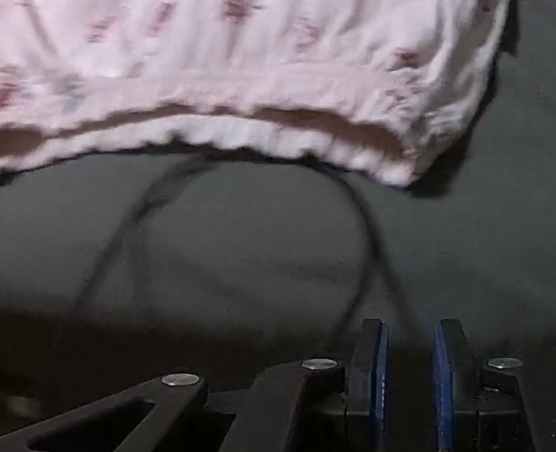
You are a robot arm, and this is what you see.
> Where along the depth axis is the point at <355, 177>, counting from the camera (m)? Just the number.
0.265
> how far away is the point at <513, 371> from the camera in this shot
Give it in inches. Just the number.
3.6
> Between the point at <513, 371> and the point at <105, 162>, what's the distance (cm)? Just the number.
27.9
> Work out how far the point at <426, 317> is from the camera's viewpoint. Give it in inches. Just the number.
8.9
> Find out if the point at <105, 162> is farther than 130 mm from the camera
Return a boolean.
True
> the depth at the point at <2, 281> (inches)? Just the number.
12.9
